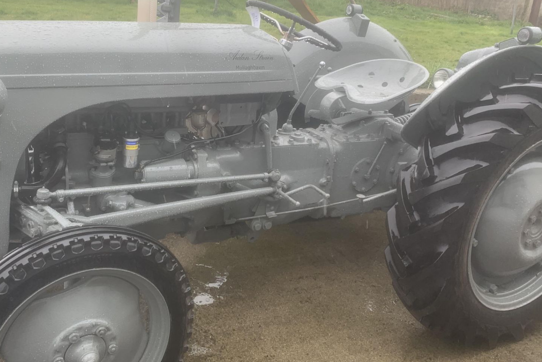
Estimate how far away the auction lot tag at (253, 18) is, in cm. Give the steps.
Edge pixels: (251, 6), (259, 28)
True size ≈ 11.8 cm
Size in pixels = √((259 - 251)² + (28 - 6)²) = 23 px
Focal length ≈ 500 px
Depth = focal length · true size / size in pixels = 500 · 11.8 / 23 = 256.5 cm
